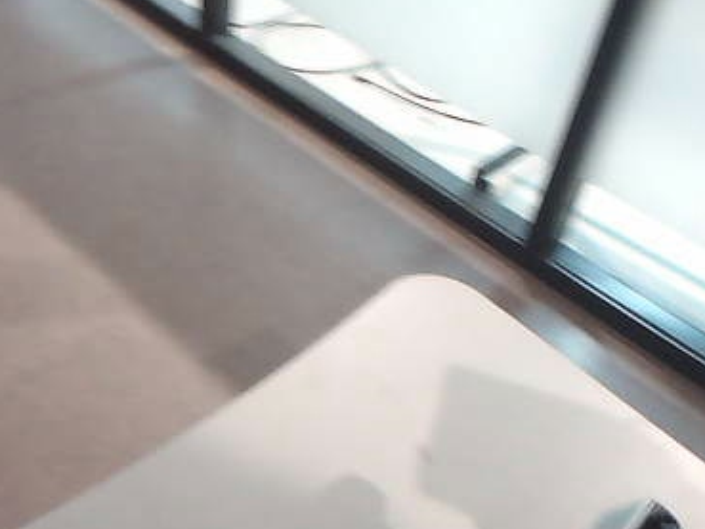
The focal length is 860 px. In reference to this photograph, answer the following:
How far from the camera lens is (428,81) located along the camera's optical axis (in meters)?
1.779

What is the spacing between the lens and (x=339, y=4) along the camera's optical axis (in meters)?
1.849

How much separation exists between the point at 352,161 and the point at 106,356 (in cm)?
78.8

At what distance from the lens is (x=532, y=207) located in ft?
5.996

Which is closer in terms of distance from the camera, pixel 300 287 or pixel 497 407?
pixel 497 407

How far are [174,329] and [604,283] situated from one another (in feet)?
2.636

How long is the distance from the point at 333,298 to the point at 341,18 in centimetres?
63.1

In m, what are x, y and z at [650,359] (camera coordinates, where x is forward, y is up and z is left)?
(1.586, -0.175, -0.543)

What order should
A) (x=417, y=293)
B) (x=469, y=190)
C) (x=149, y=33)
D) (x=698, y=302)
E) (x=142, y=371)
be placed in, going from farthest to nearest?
(x=149, y=33) > (x=469, y=190) > (x=698, y=302) > (x=142, y=371) > (x=417, y=293)

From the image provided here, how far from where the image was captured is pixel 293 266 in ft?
5.502

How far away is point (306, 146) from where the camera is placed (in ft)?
6.529

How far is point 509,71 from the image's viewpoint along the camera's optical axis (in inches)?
64.75

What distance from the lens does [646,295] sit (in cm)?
163.6

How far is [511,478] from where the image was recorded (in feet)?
1.902

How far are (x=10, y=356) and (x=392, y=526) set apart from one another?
1.032m

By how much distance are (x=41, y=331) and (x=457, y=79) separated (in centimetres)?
91.6

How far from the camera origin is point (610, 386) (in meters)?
1.515

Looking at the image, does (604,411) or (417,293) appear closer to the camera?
(604,411)

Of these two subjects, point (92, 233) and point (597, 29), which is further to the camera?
point (92, 233)

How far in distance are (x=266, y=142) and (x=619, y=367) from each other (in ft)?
3.012

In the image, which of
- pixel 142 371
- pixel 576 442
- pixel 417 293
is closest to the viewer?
pixel 576 442

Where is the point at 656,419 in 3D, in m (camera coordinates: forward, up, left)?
(1.474, -0.263, -0.516)

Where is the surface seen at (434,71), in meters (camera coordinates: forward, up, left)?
(1.758, 0.386, -0.164)
